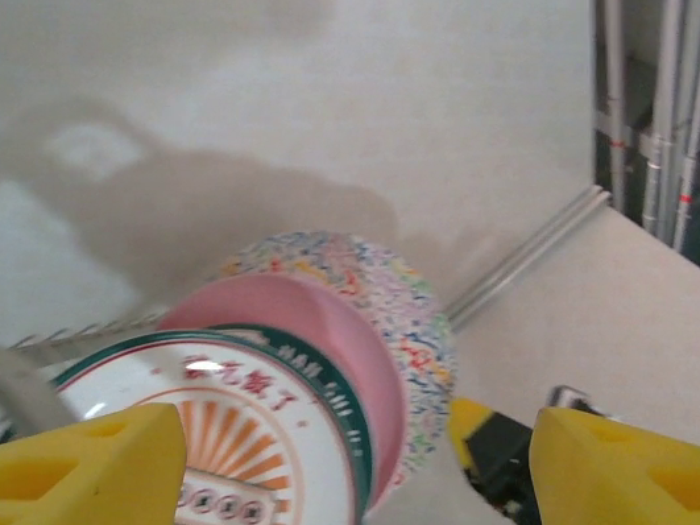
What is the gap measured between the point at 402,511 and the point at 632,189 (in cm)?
326.2

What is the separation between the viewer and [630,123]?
122.87 inches

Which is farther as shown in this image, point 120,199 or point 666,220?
point 666,220

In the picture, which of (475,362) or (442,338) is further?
(475,362)

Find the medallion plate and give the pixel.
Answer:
(230, 472)

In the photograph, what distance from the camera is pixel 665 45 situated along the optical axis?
7.155ft

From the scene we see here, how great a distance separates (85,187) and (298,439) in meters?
0.311

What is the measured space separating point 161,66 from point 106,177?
0.109 meters

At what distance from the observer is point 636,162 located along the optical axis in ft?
10.703

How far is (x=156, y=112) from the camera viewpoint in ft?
1.434

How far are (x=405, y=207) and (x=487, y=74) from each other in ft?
0.611

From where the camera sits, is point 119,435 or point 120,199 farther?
point 120,199

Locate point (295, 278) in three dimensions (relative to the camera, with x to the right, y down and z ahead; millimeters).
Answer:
(-38, 12, 361)

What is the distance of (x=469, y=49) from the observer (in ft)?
1.820

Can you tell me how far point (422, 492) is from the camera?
0.815 meters

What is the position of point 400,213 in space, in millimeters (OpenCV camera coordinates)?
(65, -64, 674)

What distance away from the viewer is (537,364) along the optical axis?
832 mm

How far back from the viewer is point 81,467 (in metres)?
0.068
